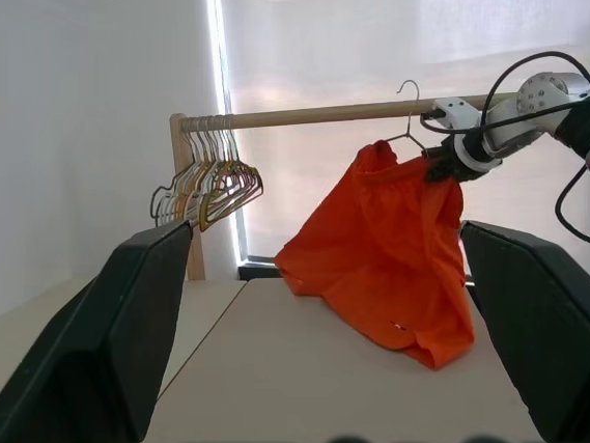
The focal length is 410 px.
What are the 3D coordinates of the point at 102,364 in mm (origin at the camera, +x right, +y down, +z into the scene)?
(-29, 22, 61)

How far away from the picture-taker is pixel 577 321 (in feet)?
0.21

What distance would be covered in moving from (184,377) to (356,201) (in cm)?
39.2

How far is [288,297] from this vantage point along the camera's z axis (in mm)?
690

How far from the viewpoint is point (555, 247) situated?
0.260 feet

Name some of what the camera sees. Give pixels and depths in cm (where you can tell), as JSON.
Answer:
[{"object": "shorts", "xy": [391, 255], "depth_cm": 65.8}, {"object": "wooden rail", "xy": [318, 116], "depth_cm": 76.2}, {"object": "wire hanger", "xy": [409, 120]}, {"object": "desk", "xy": [298, 379]}]

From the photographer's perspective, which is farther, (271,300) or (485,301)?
(271,300)

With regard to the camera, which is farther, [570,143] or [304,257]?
[304,257]

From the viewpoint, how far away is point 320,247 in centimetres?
76.4

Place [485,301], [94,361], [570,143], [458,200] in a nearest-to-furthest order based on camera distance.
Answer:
[94,361], [485,301], [570,143], [458,200]

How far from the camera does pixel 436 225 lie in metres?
0.59

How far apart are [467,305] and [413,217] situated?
16.5 centimetres

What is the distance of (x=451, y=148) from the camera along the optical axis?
0.54 meters

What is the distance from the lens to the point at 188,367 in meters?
0.50

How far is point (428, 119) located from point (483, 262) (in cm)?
53.5

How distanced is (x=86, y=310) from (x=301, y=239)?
0.73 metres

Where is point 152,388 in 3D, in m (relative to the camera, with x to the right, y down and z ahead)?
(-0.027, 0.032, 0.077)

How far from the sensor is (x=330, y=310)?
2.058 ft
